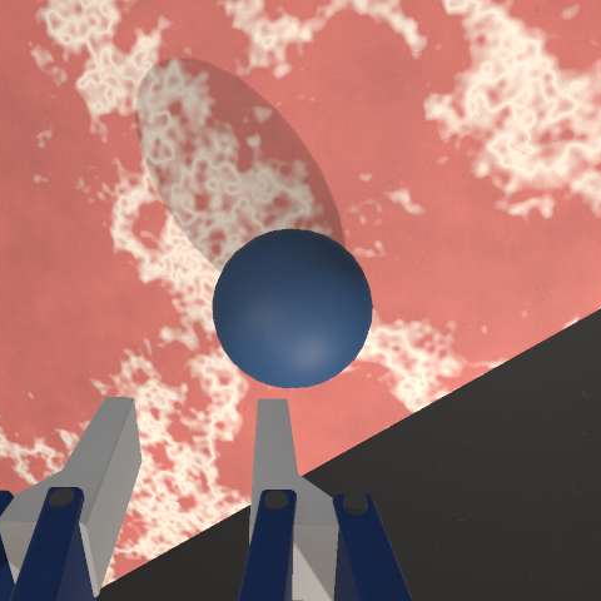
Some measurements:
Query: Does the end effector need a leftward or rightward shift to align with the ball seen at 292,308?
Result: right
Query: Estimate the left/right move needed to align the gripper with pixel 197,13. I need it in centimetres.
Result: left by 1.6
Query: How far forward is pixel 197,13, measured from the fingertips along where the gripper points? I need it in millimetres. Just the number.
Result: 158
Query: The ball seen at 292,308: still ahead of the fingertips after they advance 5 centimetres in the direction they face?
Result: yep
